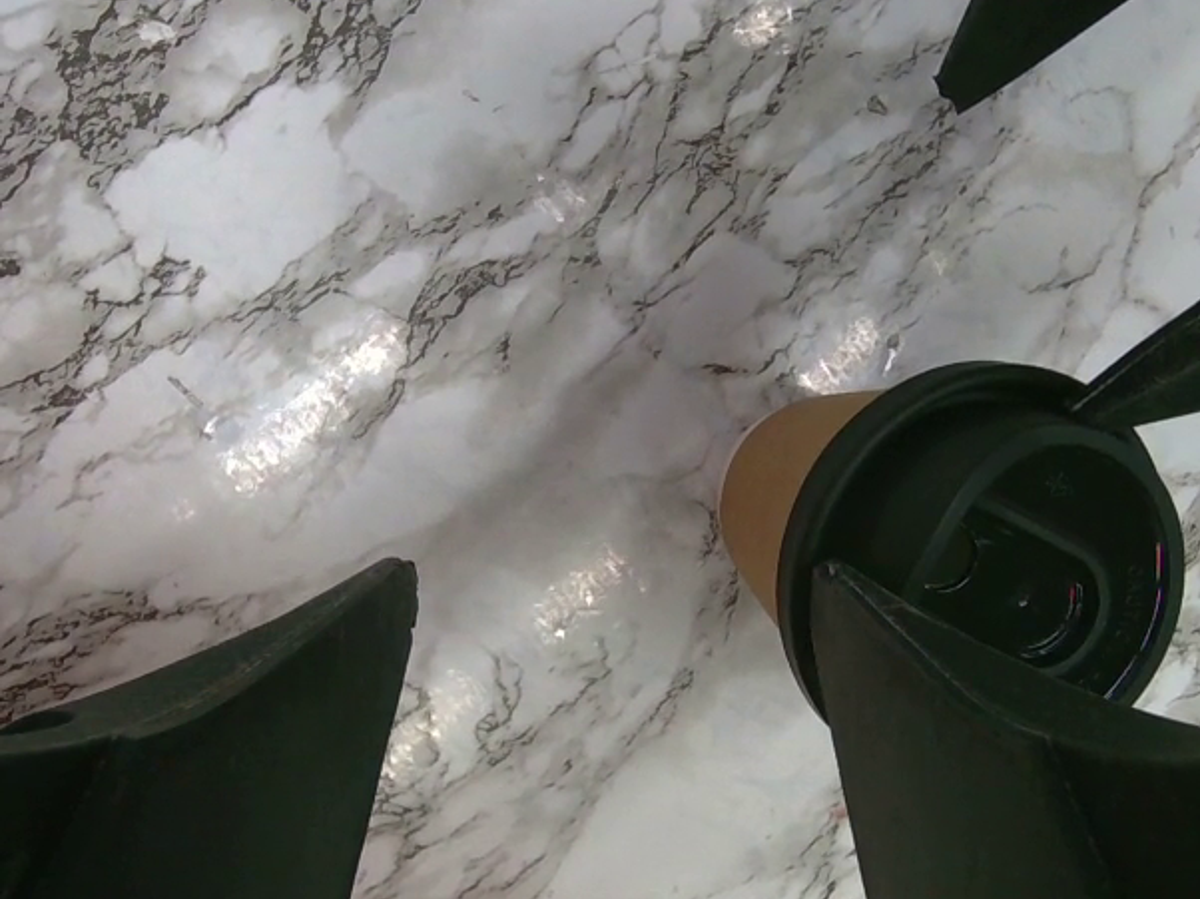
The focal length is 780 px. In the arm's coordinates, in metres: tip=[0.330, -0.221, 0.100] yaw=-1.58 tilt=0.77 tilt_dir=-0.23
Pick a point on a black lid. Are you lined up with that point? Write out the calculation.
Black lid: pixel (1017, 519)
Going straight down, the gripper lands at: (562, 505)
Offset right in the image: about 0.077 m
Offset up in the image: about 0.011 m
Image right, in the arm's axes = (cos(yaw), sin(yaw)) = (cos(-1.58), sin(-1.58)) = (-0.009, -1.000)
Image up, in the arm's axes = (-sin(yaw), cos(yaw)) = (1.000, -0.009)
Move = offset right * image right + offset up * image up = 0.077 * (-0.009, -1.000) + 0.011 * (1.000, -0.009) = (0.010, -0.077) m
New position = tip + move = (0.330, -0.221) + (0.010, -0.077) = (0.340, -0.298) m
Distance to move = sqrt(0.010^2 + (-0.077)^2) = 0.078 m
Lined up (within 0.02 m)? 0.078 >= 0.02, so no
